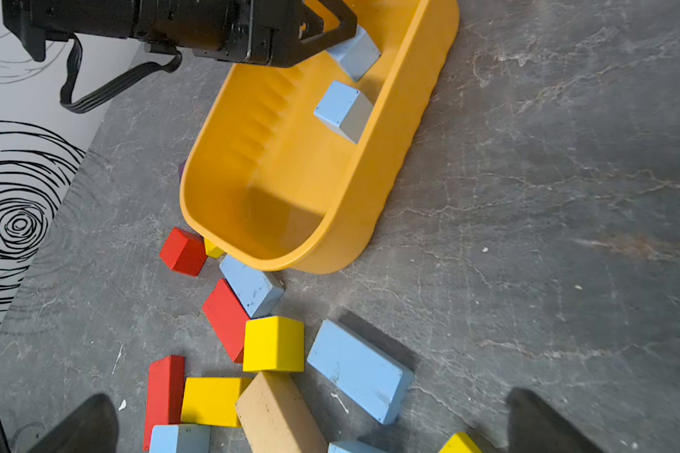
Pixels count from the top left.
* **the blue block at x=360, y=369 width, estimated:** 30 millimeters.
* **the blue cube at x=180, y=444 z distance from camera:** 276 millimeters.
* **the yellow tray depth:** 339 millimeters.
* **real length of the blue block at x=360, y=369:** 62 millimeters.
